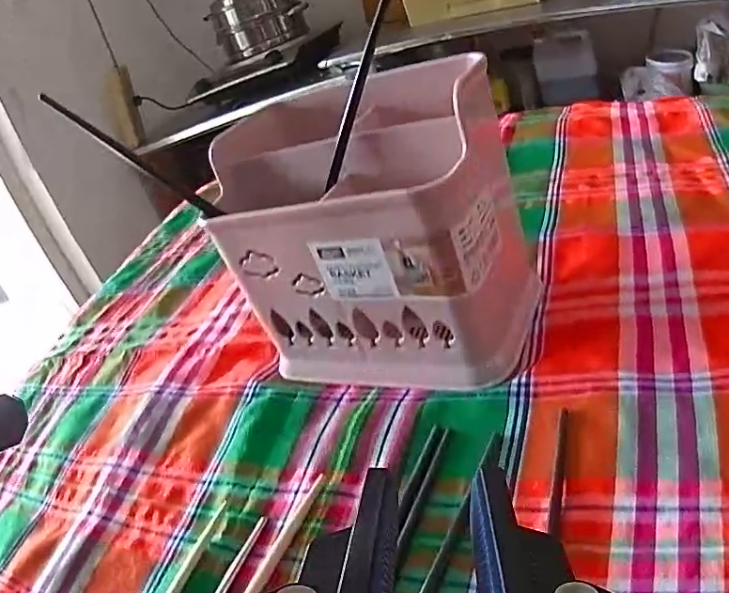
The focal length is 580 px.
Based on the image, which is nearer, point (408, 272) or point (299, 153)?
point (408, 272)

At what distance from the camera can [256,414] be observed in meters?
0.318

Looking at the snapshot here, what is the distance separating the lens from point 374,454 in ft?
0.882

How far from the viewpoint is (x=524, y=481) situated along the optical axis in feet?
0.736

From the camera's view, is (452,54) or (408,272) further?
(452,54)

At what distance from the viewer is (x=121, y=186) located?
149.7 centimetres

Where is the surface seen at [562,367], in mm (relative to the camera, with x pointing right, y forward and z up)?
(95, 265, -34)

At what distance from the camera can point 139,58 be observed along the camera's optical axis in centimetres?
152.1

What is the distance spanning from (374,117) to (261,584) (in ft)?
0.807

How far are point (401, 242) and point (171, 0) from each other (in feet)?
5.818

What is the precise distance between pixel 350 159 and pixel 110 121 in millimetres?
1418

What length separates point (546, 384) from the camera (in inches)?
10.26

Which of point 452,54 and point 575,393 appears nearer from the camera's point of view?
point 575,393

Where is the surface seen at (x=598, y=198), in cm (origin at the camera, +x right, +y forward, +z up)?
(16.7, 38.9, 7.3)

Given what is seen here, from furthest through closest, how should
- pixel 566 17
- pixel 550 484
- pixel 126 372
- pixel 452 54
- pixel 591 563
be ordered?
pixel 452 54 > pixel 566 17 > pixel 126 372 > pixel 550 484 > pixel 591 563

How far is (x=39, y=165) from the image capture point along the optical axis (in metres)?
1.272

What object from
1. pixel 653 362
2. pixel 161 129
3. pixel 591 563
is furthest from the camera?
pixel 161 129

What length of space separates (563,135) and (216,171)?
0.326 meters

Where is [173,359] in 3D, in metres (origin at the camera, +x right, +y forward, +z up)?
(-0.139, 0.403, -0.043)

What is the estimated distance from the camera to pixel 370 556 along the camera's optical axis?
0.282 feet

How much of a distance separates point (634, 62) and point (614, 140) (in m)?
1.140

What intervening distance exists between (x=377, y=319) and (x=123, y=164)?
1.448 m

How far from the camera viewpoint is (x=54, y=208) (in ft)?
4.348
